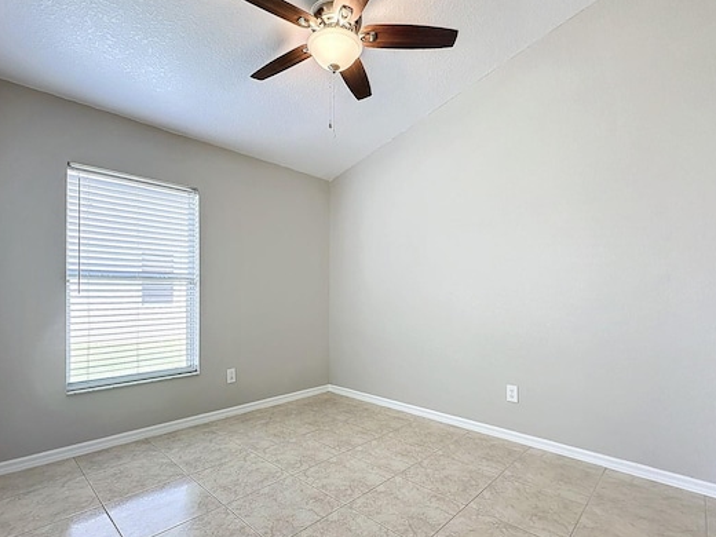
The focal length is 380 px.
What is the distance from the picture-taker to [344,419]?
3.39 metres

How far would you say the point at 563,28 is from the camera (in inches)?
111

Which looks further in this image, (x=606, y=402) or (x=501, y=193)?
(x=501, y=193)

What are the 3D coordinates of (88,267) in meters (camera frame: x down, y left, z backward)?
(0.00, 1.92, -2.65)

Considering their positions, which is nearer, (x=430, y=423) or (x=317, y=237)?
(x=430, y=423)

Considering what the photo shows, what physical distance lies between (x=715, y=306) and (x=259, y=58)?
3.11 meters

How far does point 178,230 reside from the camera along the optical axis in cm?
318

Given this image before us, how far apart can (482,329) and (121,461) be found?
2.82 metres

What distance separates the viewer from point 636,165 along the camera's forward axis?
2558 millimetres

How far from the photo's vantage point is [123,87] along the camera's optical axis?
8.39 ft

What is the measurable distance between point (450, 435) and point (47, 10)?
3.68 meters

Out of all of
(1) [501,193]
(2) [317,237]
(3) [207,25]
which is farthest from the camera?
(2) [317,237]

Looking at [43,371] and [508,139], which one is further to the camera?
[508,139]

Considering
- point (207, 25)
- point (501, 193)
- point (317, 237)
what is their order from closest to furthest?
point (207, 25), point (501, 193), point (317, 237)

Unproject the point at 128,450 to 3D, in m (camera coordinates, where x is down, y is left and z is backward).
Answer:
(1.31, 1.64, -2.60)

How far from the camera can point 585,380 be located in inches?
106

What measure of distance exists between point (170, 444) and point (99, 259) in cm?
146

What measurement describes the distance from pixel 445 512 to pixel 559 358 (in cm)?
144

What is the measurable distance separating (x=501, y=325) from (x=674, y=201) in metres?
1.31

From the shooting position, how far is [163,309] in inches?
121

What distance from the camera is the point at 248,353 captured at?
359 centimetres

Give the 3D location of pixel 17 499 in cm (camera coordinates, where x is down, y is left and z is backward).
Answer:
(127, 187, -195)

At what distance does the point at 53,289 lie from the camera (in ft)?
8.11
